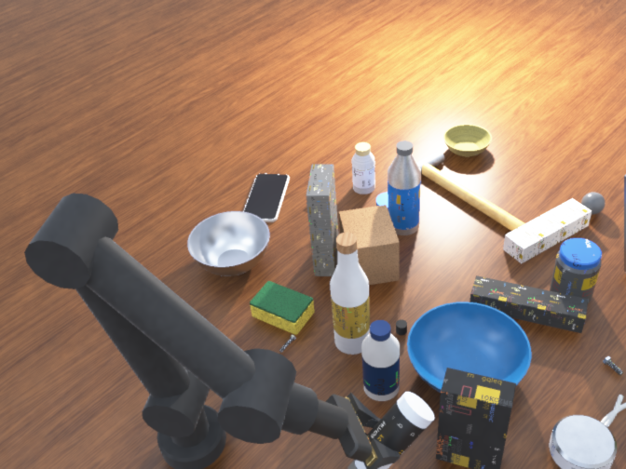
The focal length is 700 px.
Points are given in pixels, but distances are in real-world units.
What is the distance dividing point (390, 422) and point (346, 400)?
6.5 cm

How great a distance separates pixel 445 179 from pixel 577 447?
2.084 ft

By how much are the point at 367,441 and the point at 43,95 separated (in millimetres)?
1445

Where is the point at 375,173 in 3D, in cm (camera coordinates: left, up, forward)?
(-13.6, 13.2, 152.2)

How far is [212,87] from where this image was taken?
6.097 feet

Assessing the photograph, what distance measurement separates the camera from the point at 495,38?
193.4 centimetres

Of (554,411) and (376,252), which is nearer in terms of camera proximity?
(554,411)

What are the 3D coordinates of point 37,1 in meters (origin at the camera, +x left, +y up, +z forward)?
(0.944, 0.801, 2.393)

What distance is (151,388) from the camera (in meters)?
0.925

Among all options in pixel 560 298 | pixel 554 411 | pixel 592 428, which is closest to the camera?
pixel 592 428

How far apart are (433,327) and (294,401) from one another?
403 millimetres

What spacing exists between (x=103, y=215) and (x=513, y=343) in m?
0.673

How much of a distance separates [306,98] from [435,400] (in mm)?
942

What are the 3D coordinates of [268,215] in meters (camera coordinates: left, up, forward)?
(0.090, 0.039, 1.432)

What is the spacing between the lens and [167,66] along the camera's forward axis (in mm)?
1965

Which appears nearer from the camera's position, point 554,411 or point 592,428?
point 592,428

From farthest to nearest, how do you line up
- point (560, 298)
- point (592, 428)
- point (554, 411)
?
1. point (560, 298)
2. point (554, 411)
3. point (592, 428)

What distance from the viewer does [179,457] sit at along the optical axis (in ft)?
3.289

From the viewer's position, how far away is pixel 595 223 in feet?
4.433

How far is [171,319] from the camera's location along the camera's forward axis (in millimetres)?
787

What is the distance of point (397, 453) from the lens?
3.007 ft

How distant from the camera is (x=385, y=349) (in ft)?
3.346
